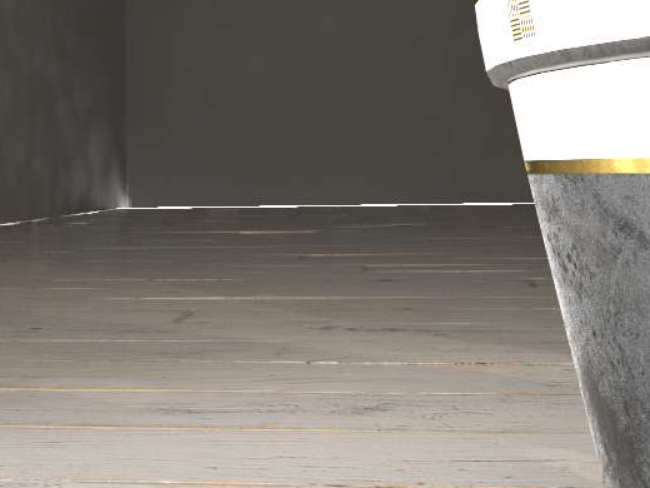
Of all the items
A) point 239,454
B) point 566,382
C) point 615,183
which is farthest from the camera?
point 566,382

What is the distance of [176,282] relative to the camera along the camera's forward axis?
2.16 metres

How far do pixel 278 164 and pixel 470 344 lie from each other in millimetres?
5636

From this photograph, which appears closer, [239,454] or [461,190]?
[239,454]

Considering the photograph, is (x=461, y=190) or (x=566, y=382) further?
(x=461, y=190)

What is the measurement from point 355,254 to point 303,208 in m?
3.59

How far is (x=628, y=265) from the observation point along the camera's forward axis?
423 millimetres

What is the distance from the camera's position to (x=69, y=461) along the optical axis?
826 millimetres

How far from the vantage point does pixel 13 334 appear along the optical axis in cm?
147

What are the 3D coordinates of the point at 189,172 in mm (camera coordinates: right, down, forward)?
(-858, -451, 6976)

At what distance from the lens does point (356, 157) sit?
6.91 m

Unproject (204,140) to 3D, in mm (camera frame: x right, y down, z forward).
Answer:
(-762, -647, 6955)

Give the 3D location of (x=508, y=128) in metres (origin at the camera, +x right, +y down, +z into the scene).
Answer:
(1.12, -0.71, 6.84)

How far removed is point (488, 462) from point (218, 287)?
4.18ft

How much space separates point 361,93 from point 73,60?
75.6 inches

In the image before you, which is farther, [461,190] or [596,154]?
[461,190]

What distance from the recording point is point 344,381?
1133 mm

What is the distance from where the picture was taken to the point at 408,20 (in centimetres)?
683

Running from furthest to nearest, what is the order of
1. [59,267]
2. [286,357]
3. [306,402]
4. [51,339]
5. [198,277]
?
1. [59,267]
2. [198,277]
3. [51,339]
4. [286,357]
5. [306,402]

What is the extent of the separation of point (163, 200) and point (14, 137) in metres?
2.15

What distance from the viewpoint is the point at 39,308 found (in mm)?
1758

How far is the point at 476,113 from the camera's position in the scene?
22.4 feet

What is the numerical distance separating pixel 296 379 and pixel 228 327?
15.5 inches
